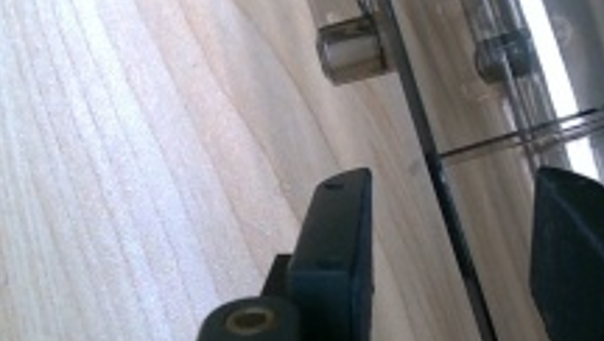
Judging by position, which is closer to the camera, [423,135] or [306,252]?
[306,252]

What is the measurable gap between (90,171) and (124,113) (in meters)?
0.017

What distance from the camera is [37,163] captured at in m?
0.170

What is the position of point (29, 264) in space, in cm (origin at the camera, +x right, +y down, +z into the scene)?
(-6.8, 2.4, 16.8)

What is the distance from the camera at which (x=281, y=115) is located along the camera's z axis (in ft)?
0.544

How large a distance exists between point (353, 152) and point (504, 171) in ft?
0.135

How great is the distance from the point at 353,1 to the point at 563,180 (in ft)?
0.312

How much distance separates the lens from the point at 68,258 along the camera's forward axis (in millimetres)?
167

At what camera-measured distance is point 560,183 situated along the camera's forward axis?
3.48 inches

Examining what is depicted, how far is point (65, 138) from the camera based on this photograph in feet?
0.558

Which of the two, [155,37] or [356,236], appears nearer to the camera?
[356,236]

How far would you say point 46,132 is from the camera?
0.171m

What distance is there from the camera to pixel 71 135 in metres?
0.170

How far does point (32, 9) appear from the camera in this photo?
175 mm

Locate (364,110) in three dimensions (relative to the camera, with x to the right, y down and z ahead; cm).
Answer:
(1.7, -1.6, 16.4)

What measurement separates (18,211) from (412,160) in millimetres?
103

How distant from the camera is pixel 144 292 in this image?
0.165 m

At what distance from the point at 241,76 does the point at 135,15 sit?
0.033 meters

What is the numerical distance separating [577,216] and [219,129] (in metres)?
0.108

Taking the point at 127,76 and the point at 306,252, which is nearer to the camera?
the point at 306,252

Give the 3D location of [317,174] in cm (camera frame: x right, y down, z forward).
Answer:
(0.5, 0.1, 16.4)
